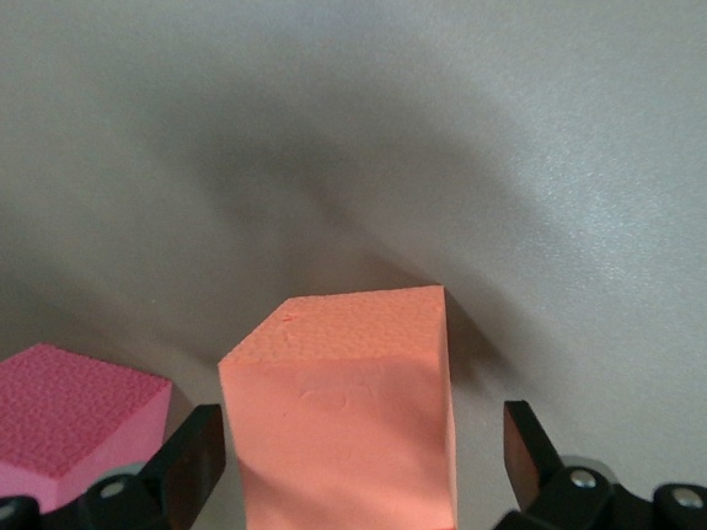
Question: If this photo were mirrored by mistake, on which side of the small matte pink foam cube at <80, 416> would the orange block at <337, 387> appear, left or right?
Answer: left

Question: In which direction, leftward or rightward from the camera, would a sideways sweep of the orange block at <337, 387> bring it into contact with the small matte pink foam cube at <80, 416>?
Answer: leftward

